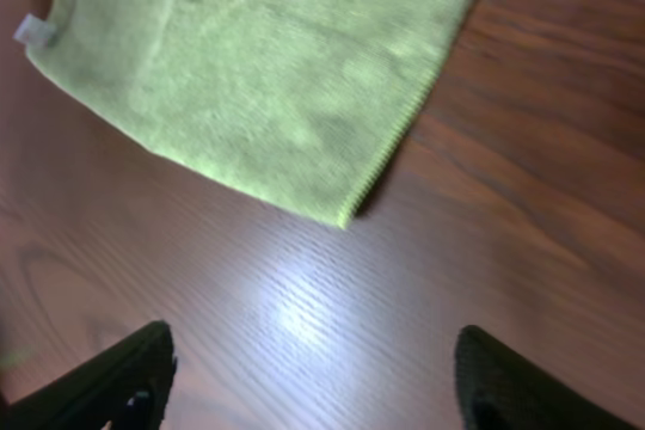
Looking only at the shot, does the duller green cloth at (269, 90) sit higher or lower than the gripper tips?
higher

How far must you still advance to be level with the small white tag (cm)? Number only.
25.5

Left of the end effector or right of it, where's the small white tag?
left

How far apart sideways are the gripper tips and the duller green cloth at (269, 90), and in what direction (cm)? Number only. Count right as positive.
-2.6

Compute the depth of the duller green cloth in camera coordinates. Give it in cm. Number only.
22.4

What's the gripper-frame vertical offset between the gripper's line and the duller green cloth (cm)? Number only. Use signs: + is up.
4.3

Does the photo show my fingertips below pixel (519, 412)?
no

